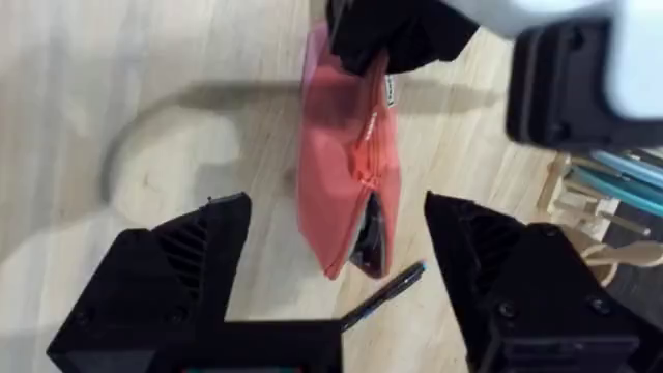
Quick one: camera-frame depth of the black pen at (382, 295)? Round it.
Looking through the camera, the black pen at (382, 295) is about 42cm away.

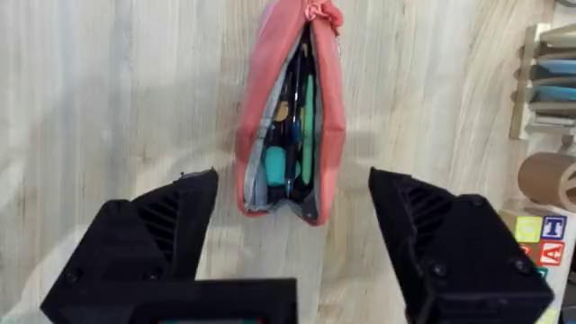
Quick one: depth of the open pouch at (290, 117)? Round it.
Looking through the camera, the open pouch at (290, 117) is about 33cm away.

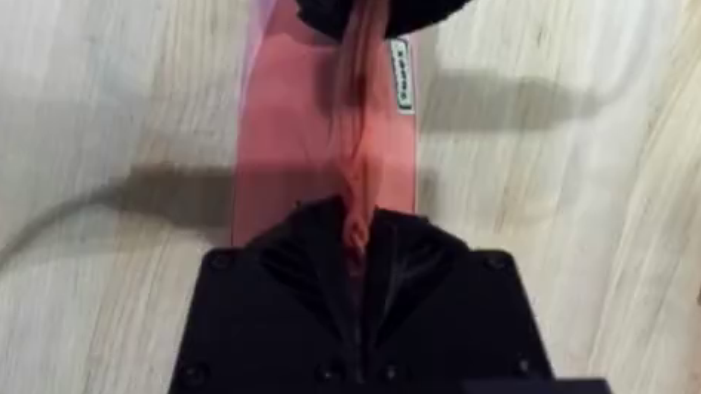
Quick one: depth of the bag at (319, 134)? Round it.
Looking through the camera, the bag at (319, 134) is about 22cm away.

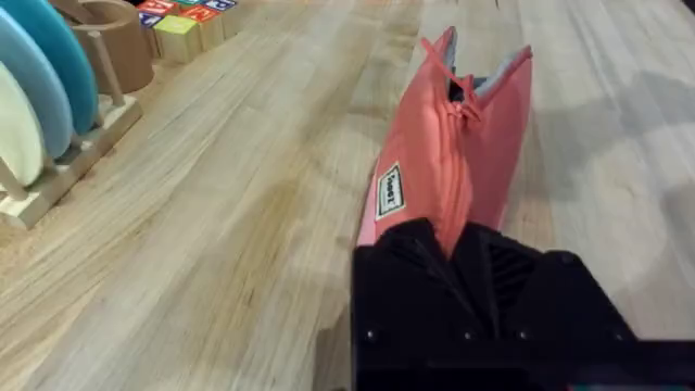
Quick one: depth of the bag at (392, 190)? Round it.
Looking through the camera, the bag at (392, 190) is about 23cm away.

